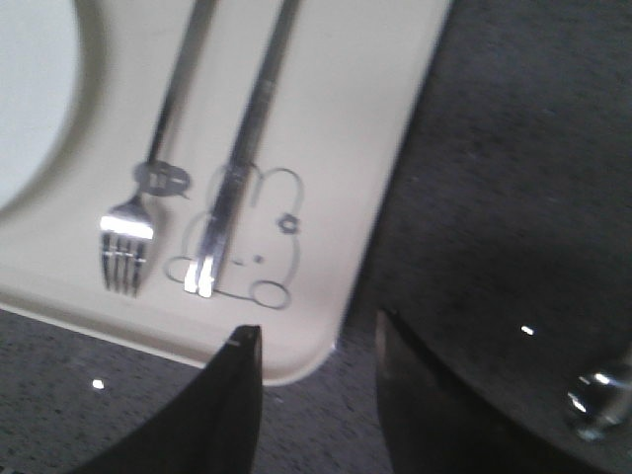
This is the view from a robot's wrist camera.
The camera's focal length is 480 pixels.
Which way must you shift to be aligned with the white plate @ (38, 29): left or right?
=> left
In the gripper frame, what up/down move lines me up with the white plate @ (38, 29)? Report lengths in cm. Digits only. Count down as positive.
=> -7.7
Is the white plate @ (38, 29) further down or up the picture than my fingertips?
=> up
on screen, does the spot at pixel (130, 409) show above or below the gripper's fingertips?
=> below
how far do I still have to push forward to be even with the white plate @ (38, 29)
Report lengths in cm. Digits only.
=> 18.0
